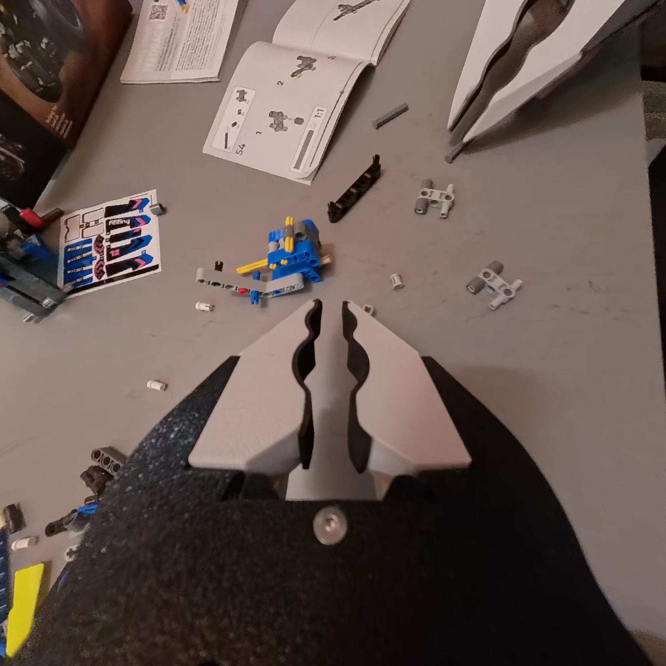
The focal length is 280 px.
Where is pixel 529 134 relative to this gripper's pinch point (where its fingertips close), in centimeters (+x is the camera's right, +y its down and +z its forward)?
(14.3, -13.1, 5.2)

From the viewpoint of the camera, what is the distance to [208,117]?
24.8cm

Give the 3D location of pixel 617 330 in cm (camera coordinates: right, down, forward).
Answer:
(16.4, -0.2, 16.2)

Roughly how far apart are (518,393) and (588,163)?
0.558 ft

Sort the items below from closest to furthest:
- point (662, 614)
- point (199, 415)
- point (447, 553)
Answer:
point (447, 553) → point (199, 415) → point (662, 614)

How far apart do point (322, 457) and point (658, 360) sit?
195mm

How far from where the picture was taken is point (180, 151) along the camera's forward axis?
24.1 cm

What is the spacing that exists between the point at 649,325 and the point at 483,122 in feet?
0.52

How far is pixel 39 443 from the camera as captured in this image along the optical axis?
0.18 metres

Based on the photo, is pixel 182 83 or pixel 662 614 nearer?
pixel 662 614

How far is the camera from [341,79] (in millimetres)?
219

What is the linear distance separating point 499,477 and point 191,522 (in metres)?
0.06

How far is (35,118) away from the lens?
0.23 metres

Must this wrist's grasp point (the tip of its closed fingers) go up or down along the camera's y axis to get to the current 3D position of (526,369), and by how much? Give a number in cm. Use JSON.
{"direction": "down", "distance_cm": 3.6}

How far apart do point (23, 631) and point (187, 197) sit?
282mm

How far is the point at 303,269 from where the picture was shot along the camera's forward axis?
17.8cm

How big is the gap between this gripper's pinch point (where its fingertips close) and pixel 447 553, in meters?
0.12

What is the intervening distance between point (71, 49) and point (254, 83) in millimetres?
169

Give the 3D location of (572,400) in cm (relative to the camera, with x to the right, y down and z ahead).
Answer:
(13.2, 3.7, 15.4)

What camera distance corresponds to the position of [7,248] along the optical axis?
19.3 centimetres

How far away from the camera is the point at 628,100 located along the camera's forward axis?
0.663 ft

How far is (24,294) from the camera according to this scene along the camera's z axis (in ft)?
0.65

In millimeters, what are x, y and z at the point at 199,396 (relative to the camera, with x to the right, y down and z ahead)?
(-38, 18, 81)

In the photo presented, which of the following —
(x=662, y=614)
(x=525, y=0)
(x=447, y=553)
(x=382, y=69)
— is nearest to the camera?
(x=447, y=553)

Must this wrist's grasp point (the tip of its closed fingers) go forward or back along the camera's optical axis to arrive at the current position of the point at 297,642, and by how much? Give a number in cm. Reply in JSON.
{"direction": "back", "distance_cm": 11.5}

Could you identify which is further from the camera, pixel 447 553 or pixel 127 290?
pixel 127 290
